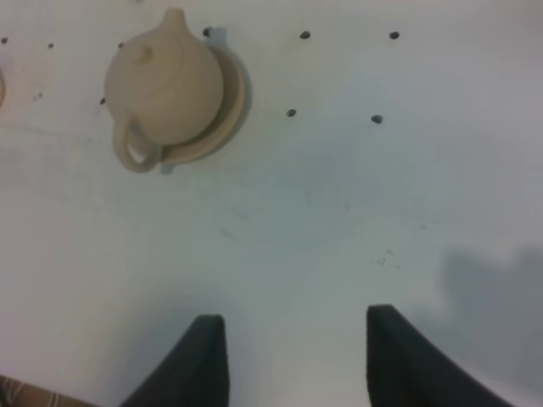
The distance from the camera to the spot at pixel <107, 130> is 428 millimetres.
Relative to the camera, the spot at pixel <498, 60> sits at a depth of 365 millimetres.
Seen from the camera, of the spot at pixel <141, 337> and the spot at pixel <377, 326> the further one is the spot at pixel <141, 337>.
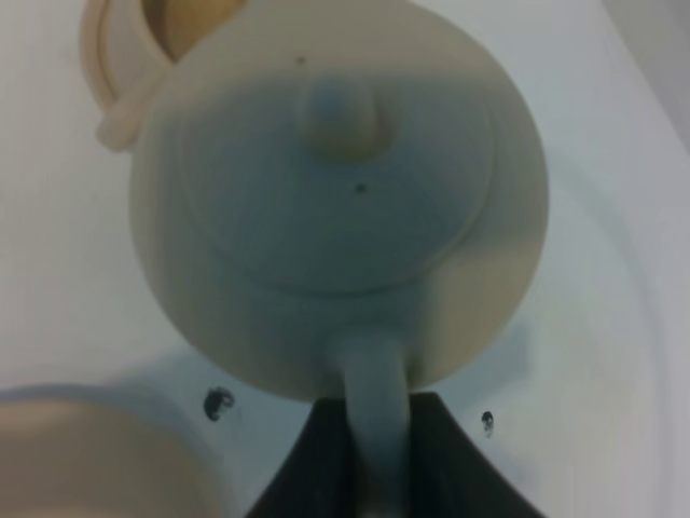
The distance from the camera to the spot at pixel <644, 63> is 295 millimetres.
Relative to the camera, the spot at pixel <584, 254> sits at a depth of 288 millimetres.
Seen from the camera, of the spot at pixel <482, 413> and the spot at pixel <454, 498> the further one is the spot at pixel <482, 413>.
